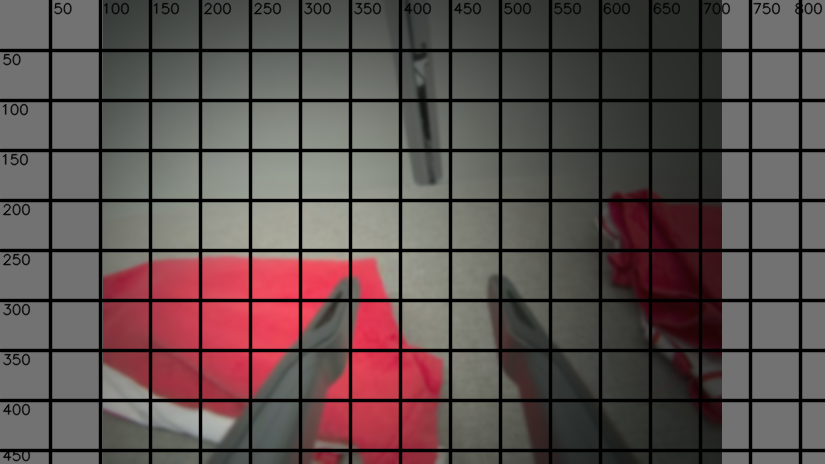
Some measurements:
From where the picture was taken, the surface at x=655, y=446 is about 142 millimeters away.
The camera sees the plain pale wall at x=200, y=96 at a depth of 677 millimeters.
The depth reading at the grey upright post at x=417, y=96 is 648 millimeters.
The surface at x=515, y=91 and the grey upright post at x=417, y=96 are 190 millimeters apart.
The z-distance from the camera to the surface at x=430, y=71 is 621 millimeters.
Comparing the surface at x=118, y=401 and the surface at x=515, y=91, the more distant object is the surface at x=515, y=91.
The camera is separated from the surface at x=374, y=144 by 703 millimeters.
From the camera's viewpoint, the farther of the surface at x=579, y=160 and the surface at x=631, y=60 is the surface at x=579, y=160.
